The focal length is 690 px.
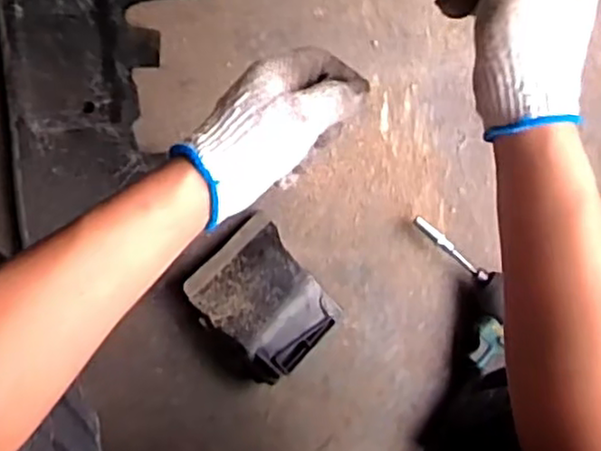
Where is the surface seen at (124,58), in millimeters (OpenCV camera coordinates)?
(-178, -168, 705)

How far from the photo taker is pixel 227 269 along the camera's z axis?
2.349ft

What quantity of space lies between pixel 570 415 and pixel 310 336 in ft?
1.22

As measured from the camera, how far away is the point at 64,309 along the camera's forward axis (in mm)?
374

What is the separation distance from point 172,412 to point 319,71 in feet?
1.40

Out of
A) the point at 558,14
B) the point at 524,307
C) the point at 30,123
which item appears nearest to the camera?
the point at 558,14

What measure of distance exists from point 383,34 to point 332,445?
1.467 ft

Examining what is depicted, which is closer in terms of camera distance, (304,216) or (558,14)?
(558,14)

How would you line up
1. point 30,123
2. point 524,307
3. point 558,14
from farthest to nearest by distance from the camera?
point 30,123 > point 524,307 > point 558,14

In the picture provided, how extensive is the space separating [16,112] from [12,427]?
1.333 ft

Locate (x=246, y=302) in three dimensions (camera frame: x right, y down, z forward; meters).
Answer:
(-0.055, 0.079, 0.709)

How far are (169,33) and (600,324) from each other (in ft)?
1.73

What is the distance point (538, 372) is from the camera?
0.40 meters

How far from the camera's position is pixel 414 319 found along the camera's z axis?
2.493 feet

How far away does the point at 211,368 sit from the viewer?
737 millimetres

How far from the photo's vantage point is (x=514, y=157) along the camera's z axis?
38.6 cm

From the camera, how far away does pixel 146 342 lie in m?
0.72

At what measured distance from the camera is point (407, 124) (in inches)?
29.84

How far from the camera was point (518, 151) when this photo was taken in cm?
38.3

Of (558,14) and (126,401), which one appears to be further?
(126,401)

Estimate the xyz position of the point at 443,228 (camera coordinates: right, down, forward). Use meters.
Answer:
(0.158, 0.004, 0.764)

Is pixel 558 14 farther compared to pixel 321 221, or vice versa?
pixel 321 221

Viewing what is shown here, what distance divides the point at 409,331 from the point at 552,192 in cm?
40.8
